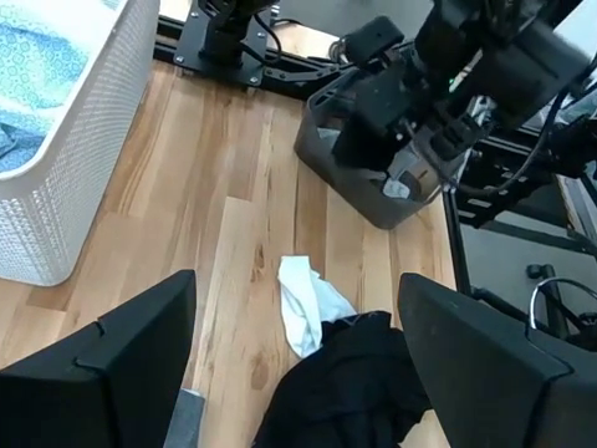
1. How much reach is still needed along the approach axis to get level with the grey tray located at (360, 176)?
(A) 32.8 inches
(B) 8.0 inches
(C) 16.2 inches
C
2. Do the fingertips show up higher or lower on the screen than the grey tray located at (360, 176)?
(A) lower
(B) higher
A
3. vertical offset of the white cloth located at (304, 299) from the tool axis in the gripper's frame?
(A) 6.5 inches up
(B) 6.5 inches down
B
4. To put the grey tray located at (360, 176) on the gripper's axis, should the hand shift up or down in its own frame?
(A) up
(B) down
B
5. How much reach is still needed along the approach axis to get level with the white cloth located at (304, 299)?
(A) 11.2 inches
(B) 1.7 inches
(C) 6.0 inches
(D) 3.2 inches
A
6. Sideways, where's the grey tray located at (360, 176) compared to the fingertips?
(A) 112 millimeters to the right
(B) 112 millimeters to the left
A
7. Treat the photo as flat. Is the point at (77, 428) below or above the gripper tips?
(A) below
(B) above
A
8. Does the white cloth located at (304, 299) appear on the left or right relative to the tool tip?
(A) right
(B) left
A
